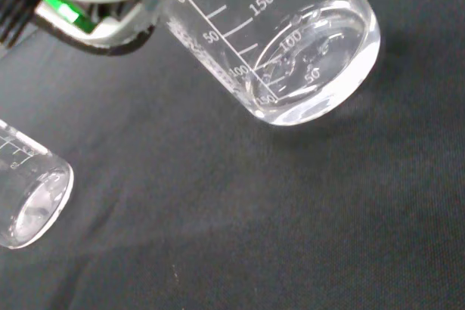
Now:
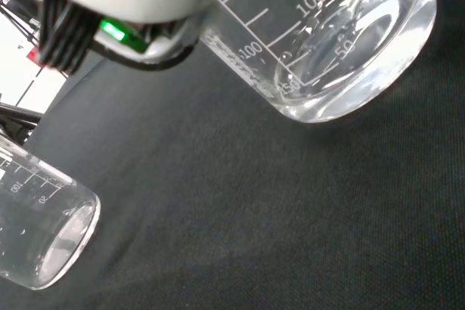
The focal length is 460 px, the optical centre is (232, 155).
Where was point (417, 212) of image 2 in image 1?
[355, 205]
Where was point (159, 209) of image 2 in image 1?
[137, 184]
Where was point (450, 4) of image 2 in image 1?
[388, 42]
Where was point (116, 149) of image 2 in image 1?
[82, 120]
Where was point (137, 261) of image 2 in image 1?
[120, 228]
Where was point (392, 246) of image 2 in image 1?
[336, 228]
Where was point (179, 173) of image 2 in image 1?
[155, 153]
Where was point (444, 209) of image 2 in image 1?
[373, 204]
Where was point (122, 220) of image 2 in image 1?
[100, 190]
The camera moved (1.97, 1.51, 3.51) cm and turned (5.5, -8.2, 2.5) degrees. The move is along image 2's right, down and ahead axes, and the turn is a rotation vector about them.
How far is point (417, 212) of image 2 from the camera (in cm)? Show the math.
Same point in image 1: (355, 205)
Lens distortion: small
With the camera's turn undone = (355, 205) rotated by (-5.5, 8.2, -2.5) degrees = (435, 247)
Disparity in y = 247 − 212 = 35 px
Pixels from centre = 247 − 155 = 92 px
Depth = (focal length × move down − pixels from centre × move ahead) ÷ disparity = (460 × 1.51 − 92 × 3.51) ÷ 35 = (694.6 − 322.92) ÷ 35 = 371.68 ÷ 35 = 10.6 cm
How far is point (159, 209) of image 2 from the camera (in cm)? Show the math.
Same point in image 1: (137, 184)
Lens distortion: small
With the camera's turn undone = (137, 184) rotated by (-5.5, 8.2, -2.5) degrees = (206, 231)
Disparity in x = 206 − 159 = 47 px
Pixels from centre = 206 − 232 = -26 px
Depth = (focal length × move right − pixels from centre × move ahead) ÷ disparity = (460 × 1.97 − (-26) × 3.51) ÷ 47 = (906.2 − (-91.26)) ÷ 47 = 997.46 ÷ 47 = 21.2 cm
